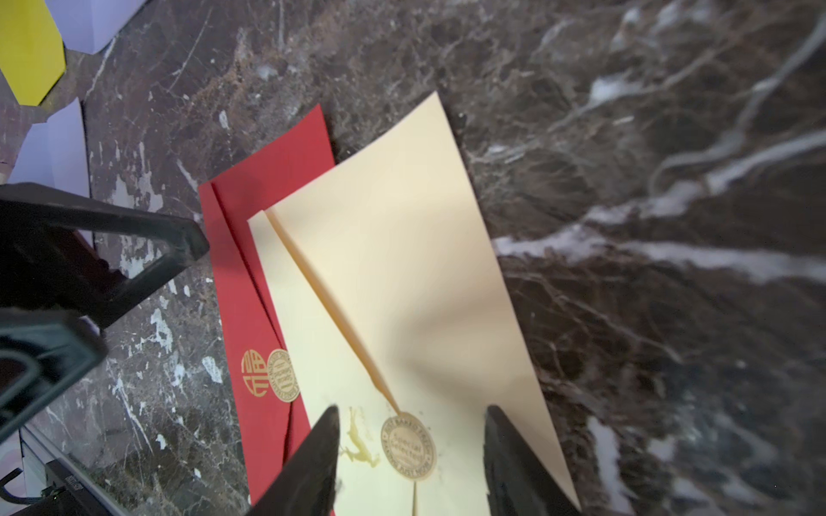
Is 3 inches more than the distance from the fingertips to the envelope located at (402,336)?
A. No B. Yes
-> B. Yes
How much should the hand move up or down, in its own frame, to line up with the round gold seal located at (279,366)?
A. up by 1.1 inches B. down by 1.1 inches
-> B. down by 1.1 inches
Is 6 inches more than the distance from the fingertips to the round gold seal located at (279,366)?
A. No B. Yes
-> B. Yes
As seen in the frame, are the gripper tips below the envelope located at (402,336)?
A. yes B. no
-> A. yes
